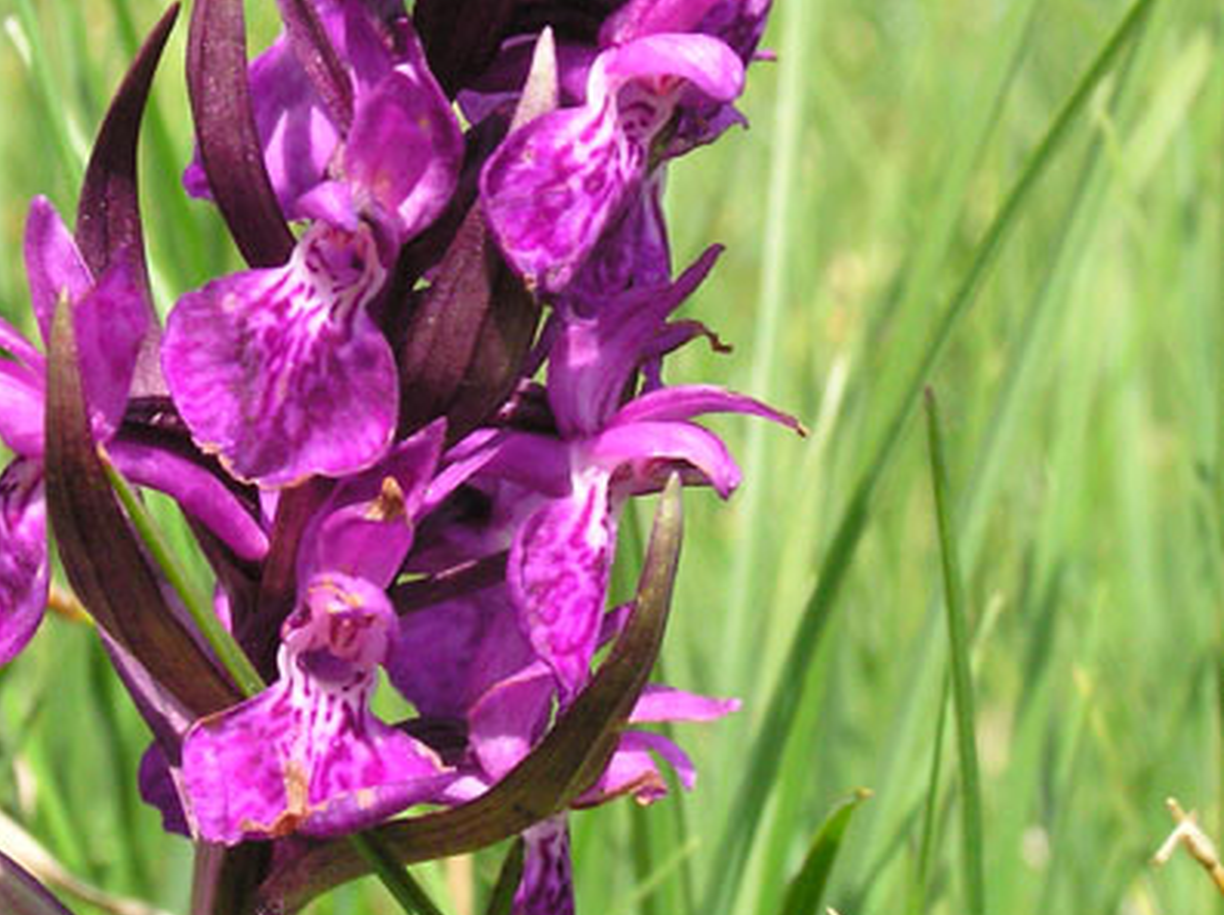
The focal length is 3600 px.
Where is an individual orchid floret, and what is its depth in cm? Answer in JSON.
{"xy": [316, 306], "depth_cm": 15.1}
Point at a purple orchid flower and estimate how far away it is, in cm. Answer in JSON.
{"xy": [23, 432], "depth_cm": 15.9}
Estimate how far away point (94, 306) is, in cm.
15.6
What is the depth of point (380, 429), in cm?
14.9
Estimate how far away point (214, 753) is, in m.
0.149
